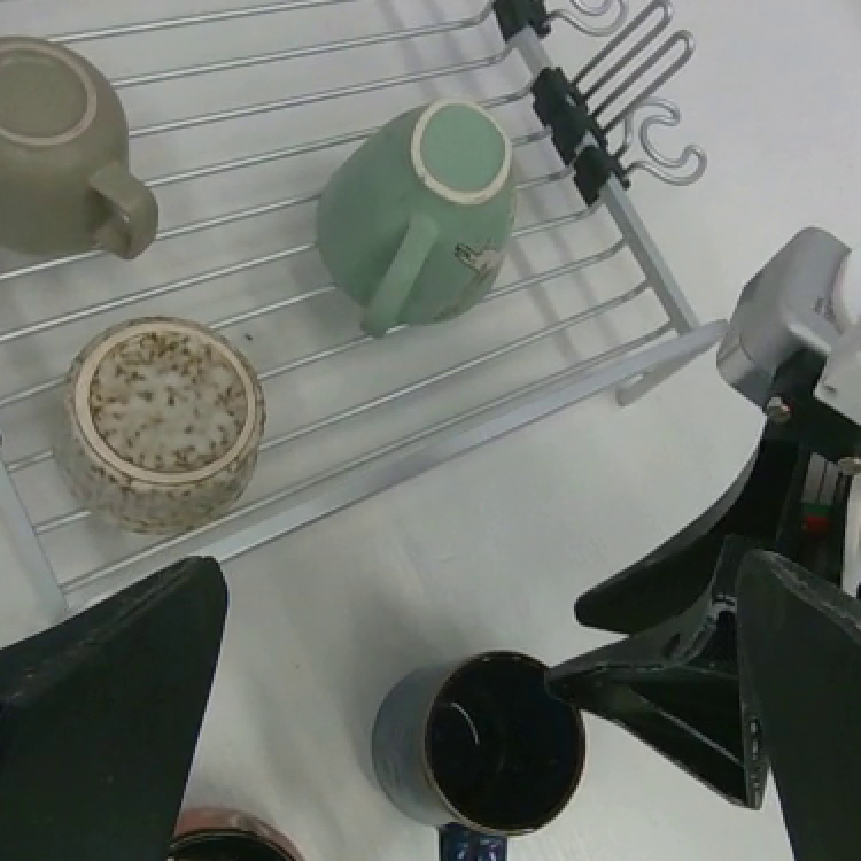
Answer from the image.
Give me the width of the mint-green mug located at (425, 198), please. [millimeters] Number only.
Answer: 88
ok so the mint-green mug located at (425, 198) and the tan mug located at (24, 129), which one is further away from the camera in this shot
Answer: mint-green mug
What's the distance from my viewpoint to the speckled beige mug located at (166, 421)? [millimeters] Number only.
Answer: 299
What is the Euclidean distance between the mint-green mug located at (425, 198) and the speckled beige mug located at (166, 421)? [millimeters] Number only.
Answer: 129
